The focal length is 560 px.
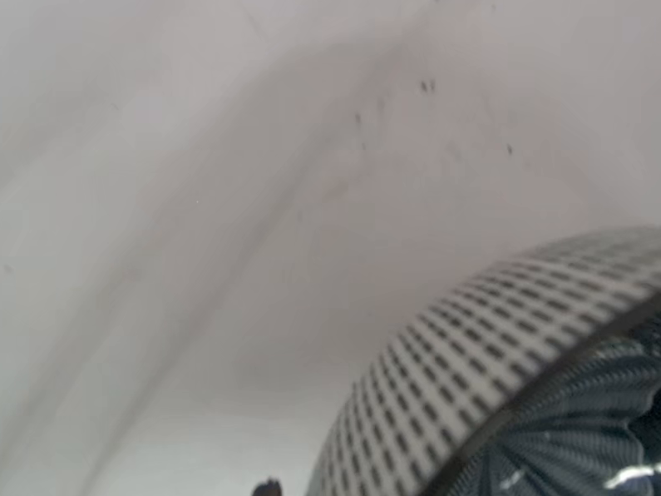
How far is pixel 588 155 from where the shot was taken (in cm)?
14.5

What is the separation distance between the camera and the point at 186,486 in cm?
14.6

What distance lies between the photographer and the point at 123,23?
0.137 metres

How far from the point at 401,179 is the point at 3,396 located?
0.114 metres

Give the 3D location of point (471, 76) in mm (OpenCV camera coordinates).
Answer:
(36, -42, 142)

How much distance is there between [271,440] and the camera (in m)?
0.146

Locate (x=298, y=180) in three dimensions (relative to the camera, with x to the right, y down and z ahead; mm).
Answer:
(-9, -17, 142)

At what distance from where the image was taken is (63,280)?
0.461 ft

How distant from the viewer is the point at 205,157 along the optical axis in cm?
14.0

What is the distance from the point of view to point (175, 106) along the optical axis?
139mm

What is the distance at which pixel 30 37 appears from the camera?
0.136 meters

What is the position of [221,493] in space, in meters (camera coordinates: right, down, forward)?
(-0.028, 0.058, 0.146)

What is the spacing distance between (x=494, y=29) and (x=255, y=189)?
72 mm

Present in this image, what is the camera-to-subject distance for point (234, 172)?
14.1 cm

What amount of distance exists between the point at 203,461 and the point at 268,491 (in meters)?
0.059

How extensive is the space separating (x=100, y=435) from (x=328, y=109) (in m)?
0.097

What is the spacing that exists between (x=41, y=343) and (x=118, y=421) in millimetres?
27
